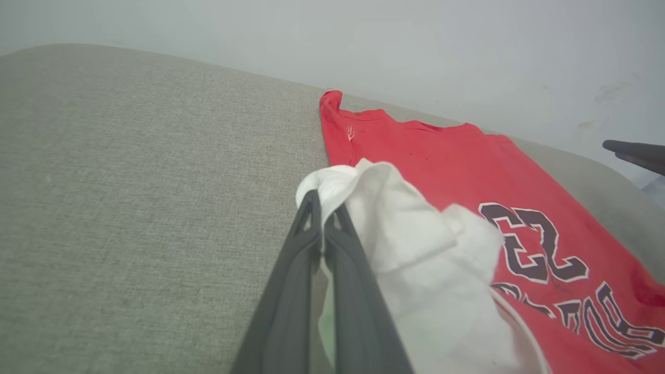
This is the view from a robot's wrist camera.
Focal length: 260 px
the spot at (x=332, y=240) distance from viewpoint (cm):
8
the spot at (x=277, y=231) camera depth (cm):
17
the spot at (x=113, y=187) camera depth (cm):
17
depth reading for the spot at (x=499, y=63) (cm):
53
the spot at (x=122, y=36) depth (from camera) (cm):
45
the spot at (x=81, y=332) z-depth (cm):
11
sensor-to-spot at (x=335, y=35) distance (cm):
48
